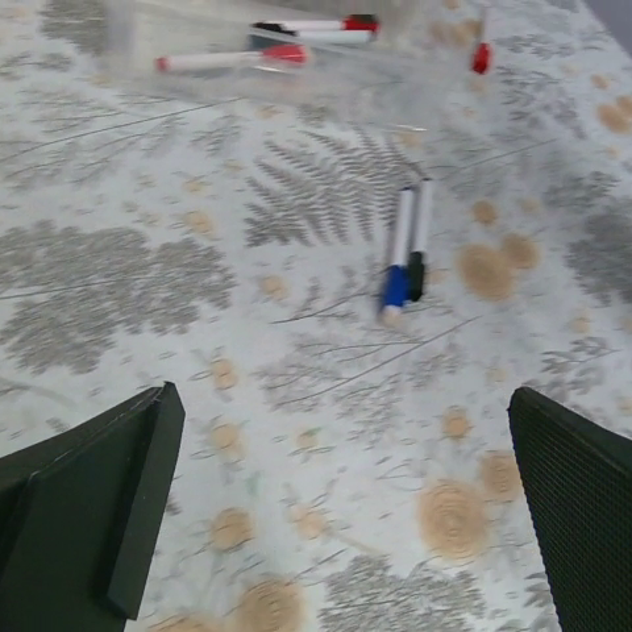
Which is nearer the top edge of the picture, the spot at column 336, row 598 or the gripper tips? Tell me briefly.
The gripper tips are closer to the top edge than the spot at column 336, row 598.

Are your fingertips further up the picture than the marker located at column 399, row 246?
No.

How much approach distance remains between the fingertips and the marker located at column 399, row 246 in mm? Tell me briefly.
192 mm along the approach axis.

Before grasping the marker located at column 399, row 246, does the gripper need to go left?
No.

